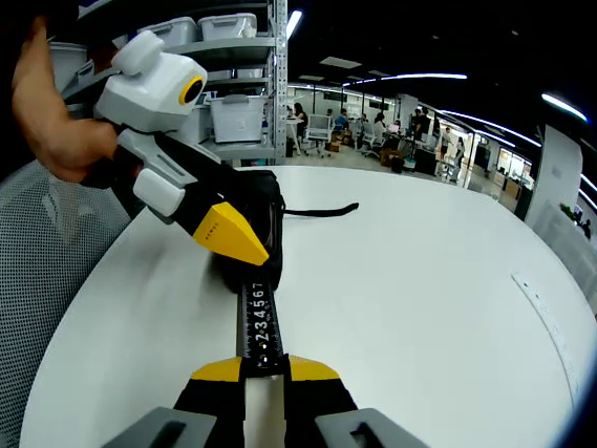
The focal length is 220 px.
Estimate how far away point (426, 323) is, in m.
0.143
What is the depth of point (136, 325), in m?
0.147
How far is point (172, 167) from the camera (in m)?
0.135
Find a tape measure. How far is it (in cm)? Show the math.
Location: (259, 337)
Opposite edges: (239, 330), (278, 325)
Size in the image = √((278 - 239)² + (330 - 325)²) = 39 px
Physical size ≈ 2.4 cm
Depth = focal length × physical size / size in the image = 220 × 2.4 / 39 = 13.5 cm
